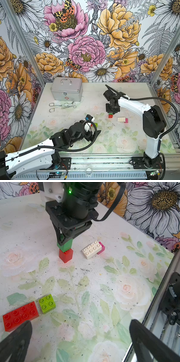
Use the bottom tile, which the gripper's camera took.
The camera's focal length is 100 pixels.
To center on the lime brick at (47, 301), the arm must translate left.
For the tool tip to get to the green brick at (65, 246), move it five centimetres to the left, one centimetre up and twenty-two centimetres forward.
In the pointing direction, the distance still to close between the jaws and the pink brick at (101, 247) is twenty-nine centimetres.
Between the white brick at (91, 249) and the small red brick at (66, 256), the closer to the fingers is the small red brick.
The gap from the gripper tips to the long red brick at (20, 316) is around eighteen centimetres.
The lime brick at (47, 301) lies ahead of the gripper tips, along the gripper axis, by twelve centimetres.
